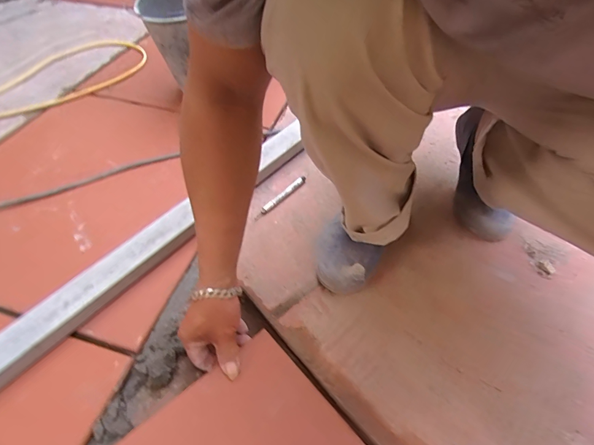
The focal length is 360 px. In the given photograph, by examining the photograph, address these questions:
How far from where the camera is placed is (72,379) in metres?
0.428

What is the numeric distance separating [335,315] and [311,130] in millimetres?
290

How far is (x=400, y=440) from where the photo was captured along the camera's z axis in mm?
389

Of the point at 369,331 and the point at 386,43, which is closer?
the point at 386,43

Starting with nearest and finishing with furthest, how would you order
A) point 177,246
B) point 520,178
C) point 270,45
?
point 270,45 < point 520,178 < point 177,246

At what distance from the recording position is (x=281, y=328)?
47.6 cm

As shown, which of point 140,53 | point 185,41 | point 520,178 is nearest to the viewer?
point 520,178

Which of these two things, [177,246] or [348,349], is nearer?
[348,349]

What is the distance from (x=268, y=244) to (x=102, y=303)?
24.4cm

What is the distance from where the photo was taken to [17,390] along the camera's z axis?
0.416m

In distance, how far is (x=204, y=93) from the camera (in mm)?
336

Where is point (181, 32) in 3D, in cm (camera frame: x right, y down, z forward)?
(-23.1, -38.1, 71.1)

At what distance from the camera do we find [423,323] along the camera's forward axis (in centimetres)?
47.4

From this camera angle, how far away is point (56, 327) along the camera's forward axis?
0.447 meters

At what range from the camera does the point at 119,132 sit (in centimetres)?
93.5

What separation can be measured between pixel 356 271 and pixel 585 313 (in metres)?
0.326

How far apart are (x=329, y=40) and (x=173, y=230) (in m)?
0.407

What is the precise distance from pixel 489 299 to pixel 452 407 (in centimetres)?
16.7

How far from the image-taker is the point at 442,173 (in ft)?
2.291

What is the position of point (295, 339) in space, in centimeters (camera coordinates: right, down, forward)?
(-0.2, 15.4, 46.6)

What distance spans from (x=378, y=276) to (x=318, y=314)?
11.0 cm

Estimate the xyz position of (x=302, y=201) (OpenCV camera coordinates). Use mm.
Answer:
(9, -36, 630)
